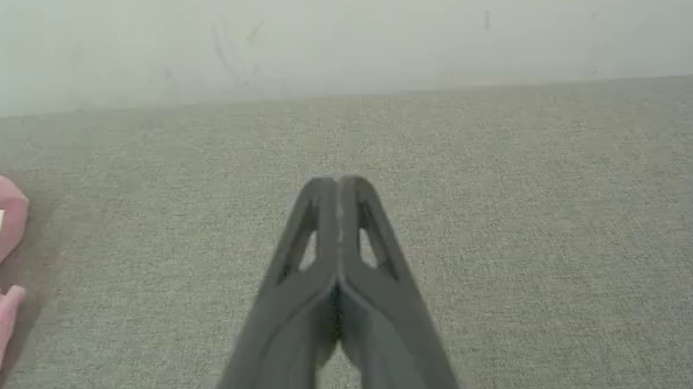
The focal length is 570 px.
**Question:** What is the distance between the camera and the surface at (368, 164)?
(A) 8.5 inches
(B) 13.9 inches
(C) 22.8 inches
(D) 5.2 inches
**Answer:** (B)

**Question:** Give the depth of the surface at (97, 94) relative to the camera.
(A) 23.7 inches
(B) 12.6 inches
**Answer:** (A)

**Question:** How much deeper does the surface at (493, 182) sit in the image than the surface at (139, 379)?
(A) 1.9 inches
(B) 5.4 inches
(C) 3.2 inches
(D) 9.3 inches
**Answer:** (C)

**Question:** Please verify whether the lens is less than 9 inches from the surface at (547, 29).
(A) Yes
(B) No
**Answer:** (B)

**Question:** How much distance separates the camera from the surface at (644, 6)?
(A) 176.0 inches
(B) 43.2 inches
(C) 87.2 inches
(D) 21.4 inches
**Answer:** (D)

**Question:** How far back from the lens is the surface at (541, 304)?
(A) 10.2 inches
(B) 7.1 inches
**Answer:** (A)

